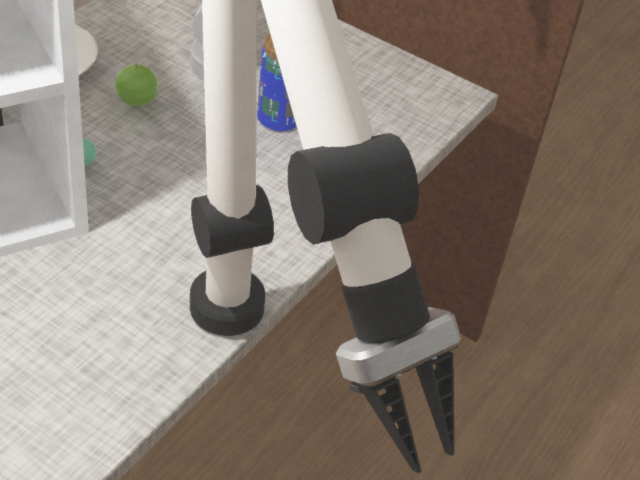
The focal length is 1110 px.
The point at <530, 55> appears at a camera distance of 2.0 meters.
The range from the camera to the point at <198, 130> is 1.6 meters.
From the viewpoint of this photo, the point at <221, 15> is 1.1 meters away.
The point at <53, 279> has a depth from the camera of 1.4 meters.
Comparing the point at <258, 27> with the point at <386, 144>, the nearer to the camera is the point at <386, 144>.
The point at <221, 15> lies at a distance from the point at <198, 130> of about 0.5 meters.
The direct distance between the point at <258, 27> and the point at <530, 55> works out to 0.5 meters.
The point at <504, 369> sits 2.5 meters from the camera.
